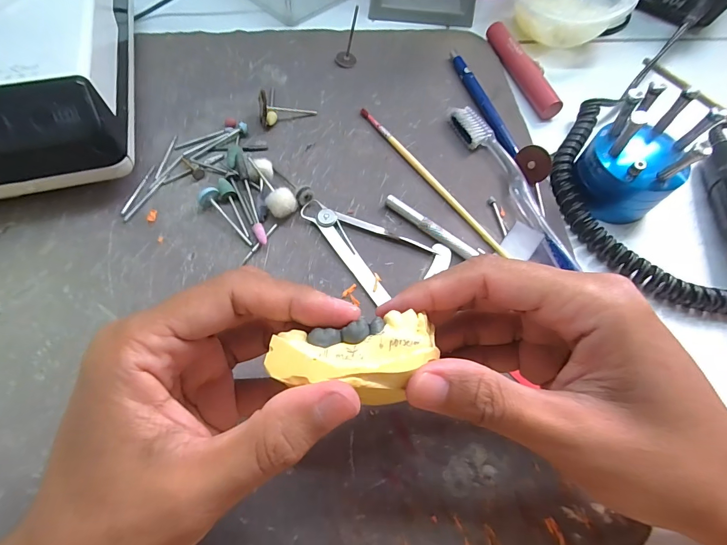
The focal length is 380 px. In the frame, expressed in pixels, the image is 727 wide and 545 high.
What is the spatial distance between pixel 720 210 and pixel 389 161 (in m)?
0.22

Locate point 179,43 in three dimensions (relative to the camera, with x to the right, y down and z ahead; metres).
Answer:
(-0.157, -0.194, 0.318)

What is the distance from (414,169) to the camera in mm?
268

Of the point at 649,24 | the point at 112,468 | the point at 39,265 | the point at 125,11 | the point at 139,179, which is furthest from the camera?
the point at 649,24

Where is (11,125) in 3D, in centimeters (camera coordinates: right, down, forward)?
(-18.5, -7.7, 19.7)

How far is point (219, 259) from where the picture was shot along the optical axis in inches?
9.12

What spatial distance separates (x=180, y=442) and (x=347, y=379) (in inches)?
2.13

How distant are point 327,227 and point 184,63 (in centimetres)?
20.2

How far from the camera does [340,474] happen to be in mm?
185

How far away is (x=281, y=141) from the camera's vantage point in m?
0.28

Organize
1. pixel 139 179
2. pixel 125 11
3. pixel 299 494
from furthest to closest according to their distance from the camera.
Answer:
pixel 125 11, pixel 139 179, pixel 299 494

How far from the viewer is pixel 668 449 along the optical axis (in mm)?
116

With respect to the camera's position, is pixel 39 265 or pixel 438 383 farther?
pixel 39 265

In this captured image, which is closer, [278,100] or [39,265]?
[39,265]

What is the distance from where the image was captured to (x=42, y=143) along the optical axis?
8.05 inches

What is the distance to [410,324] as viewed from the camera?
139mm

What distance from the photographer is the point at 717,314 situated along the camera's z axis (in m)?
0.23

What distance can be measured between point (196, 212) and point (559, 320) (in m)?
0.22

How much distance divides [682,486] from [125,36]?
0.39m

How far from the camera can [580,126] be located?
28.5 centimetres

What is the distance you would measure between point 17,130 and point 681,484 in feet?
1.06

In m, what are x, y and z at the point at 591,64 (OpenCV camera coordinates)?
(0.206, -0.188, 0.338)

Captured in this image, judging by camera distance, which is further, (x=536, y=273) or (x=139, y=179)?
(x=139, y=179)
